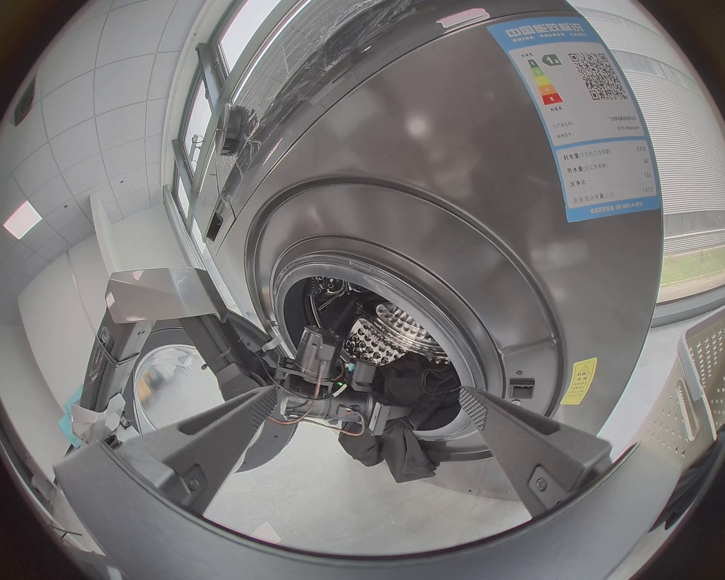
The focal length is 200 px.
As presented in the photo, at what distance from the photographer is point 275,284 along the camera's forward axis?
0.844ft

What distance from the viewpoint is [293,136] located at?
0.124m

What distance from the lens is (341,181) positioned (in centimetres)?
13.0

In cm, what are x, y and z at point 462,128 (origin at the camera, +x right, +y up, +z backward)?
(5.0, 8.1, -7.5)

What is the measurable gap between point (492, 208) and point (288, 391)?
0.255 meters

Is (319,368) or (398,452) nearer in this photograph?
(319,368)

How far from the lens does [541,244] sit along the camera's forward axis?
0.080 meters

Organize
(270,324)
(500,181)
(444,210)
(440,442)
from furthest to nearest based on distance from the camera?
(270,324) > (440,442) > (444,210) > (500,181)

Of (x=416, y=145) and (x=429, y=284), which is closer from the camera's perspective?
(x=416, y=145)

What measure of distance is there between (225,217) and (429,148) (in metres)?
0.288

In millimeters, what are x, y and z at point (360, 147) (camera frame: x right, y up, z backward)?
(-2, 90, -107)

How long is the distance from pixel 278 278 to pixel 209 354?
0.425 ft

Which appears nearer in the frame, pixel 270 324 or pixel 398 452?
pixel 398 452

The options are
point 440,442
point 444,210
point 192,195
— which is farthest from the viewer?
point 192,195

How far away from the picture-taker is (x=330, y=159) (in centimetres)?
12.2

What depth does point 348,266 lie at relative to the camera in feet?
0.555

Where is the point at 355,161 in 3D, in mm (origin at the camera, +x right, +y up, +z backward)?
(-5, 84, -115)

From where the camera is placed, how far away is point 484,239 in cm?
9.9

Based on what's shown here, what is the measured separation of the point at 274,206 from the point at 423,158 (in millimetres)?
153

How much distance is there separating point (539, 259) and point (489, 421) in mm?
87

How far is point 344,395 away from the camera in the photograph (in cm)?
23.3

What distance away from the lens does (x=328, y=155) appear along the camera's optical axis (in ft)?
0.398

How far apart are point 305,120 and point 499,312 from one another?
194mm
